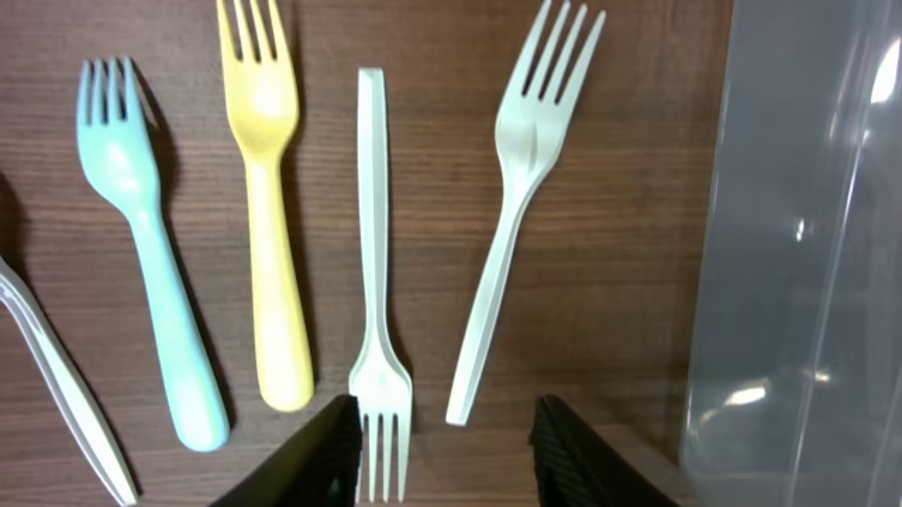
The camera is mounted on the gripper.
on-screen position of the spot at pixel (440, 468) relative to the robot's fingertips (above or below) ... below
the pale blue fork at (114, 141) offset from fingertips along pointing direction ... 9.0 cm
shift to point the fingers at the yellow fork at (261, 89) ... left: 6.8 cm and up: 5.4 cm
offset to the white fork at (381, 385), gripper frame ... left: 2.9 cm, down: 6.2 cm and forward: 7.8 cm
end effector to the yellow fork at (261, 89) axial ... 10.2 cm
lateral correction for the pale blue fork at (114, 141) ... left
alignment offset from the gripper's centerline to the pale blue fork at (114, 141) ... left: 11.8 cm and up: 3.8 cm
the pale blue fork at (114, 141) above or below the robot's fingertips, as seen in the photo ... above
